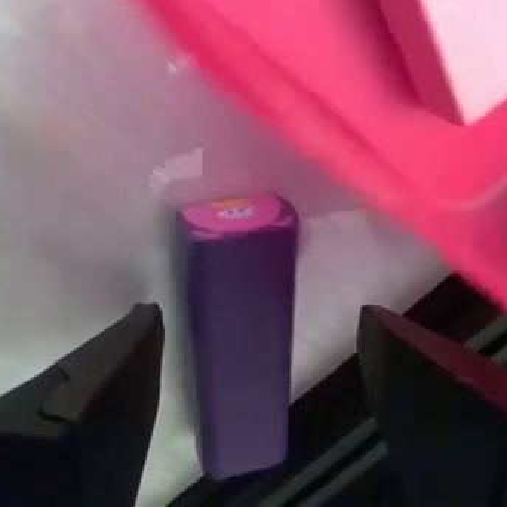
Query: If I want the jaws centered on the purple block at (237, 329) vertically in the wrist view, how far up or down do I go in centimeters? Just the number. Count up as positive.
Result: -0.3
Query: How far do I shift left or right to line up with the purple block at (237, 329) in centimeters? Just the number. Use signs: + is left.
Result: +0.6
